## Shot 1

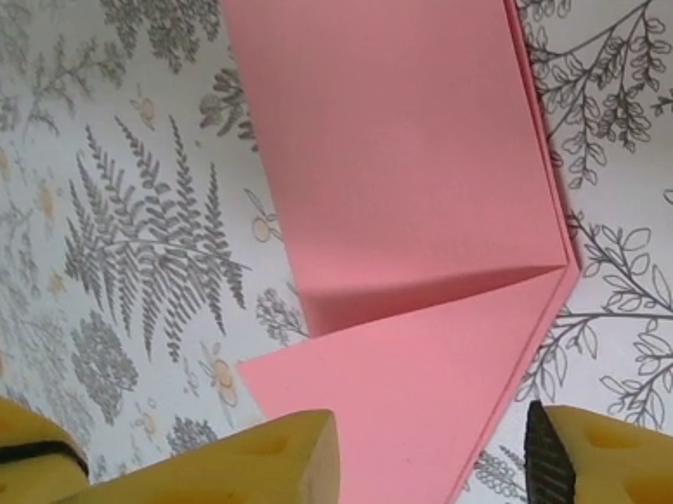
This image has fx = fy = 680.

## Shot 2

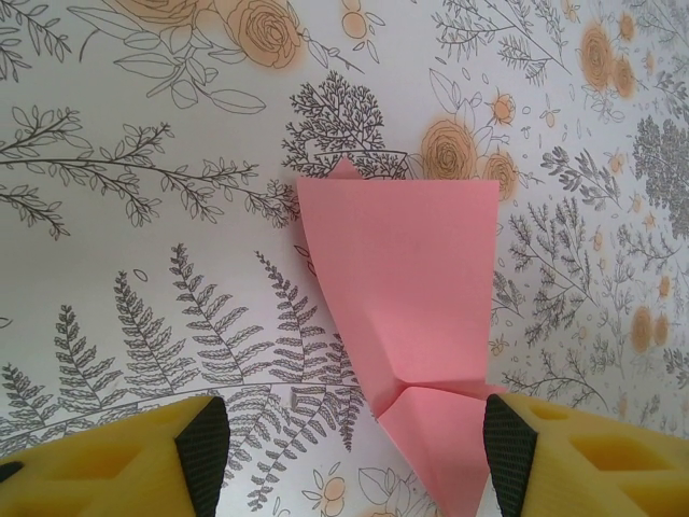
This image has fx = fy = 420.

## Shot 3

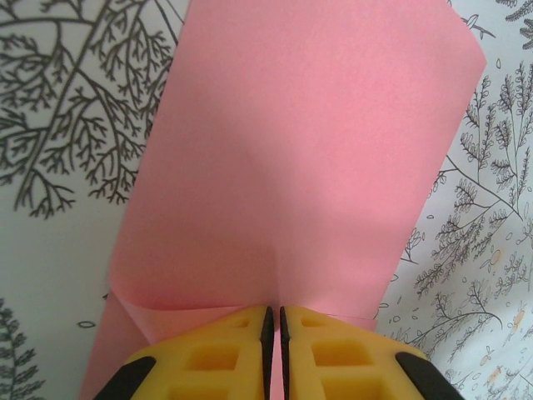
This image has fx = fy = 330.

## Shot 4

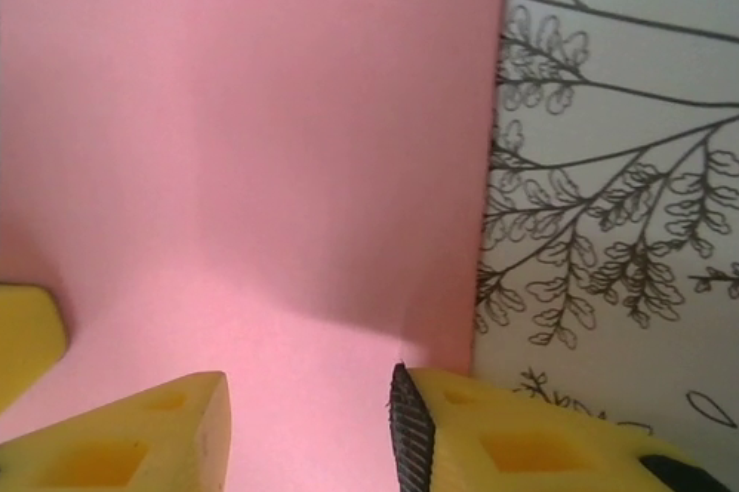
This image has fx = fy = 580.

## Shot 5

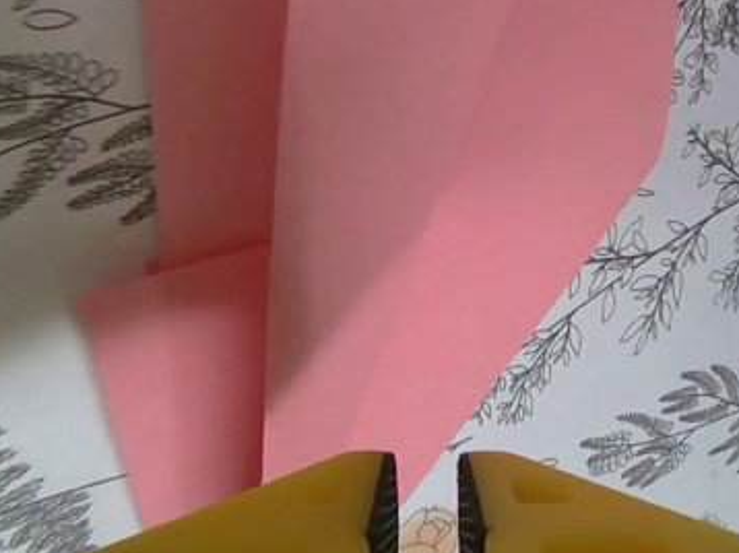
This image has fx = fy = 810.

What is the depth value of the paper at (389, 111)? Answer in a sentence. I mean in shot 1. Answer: The camera is separated from the paper at (389, 111) by 0.166m.
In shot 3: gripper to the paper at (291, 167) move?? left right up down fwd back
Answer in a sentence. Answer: Getting the fingertips onto the paper at (291, 167) requires moving 0.004m to the right, 0.044m up and 0.008m forward.
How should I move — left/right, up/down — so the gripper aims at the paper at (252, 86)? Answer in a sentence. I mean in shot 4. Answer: The horizontal and vertical correction to target the paper at (252, 86) is 0.011m to the left and 0.042m up.
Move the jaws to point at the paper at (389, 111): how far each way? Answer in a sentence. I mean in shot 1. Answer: The sideways and vertical offset from the gripper's axis to the paper at (389, 111) is 0.010m to the left and 0.016m up.
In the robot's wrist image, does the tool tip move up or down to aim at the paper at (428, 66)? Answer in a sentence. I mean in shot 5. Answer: For pointing at the paper at (428, 66), the required shift in the wrist image is up.
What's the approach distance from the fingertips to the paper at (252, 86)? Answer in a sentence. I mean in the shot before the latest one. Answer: Measured along the approach axis, the fingertips are short of the paper at (252, 86) by 0.031m.
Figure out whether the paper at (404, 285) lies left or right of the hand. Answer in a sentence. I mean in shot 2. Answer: For alignment with the paper at (404, 285), the direction of travel is right.
